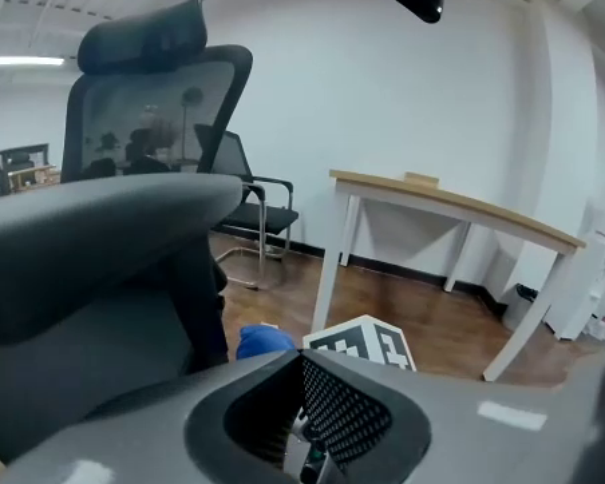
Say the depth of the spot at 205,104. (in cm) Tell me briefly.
34.3 centimetres from the camera.

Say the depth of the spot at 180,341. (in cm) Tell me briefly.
28.4 centimetres from the camera.

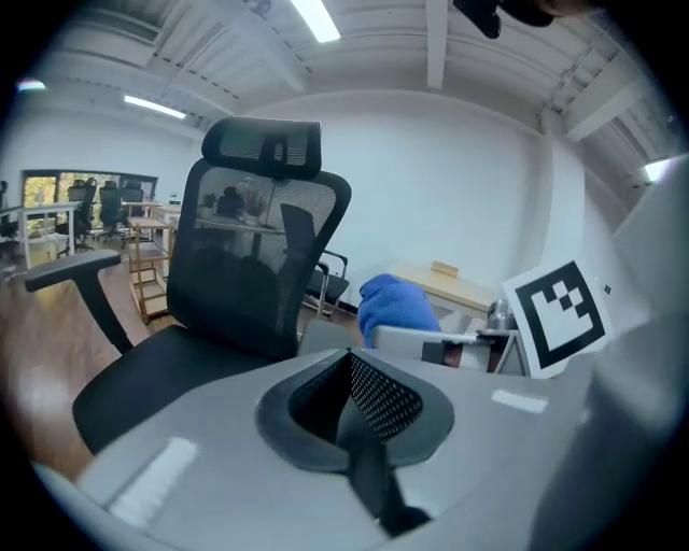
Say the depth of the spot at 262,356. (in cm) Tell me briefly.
42.9 centimetres from the camera.

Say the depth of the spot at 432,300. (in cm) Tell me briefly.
64.0 centimetres from the camera.

